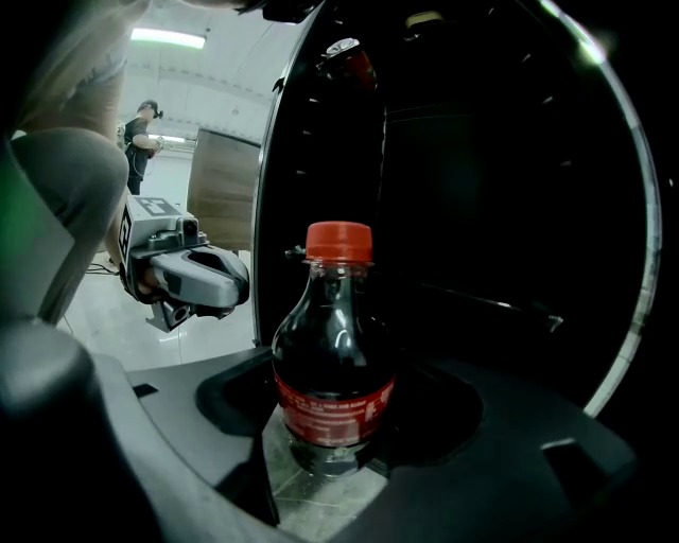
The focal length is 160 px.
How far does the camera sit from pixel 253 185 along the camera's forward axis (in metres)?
0.700

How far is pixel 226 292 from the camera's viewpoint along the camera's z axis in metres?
0.121

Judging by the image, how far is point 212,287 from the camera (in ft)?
0.376

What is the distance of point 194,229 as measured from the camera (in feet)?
0.543

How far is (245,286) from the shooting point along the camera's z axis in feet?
0.466

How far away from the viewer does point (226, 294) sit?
121mm
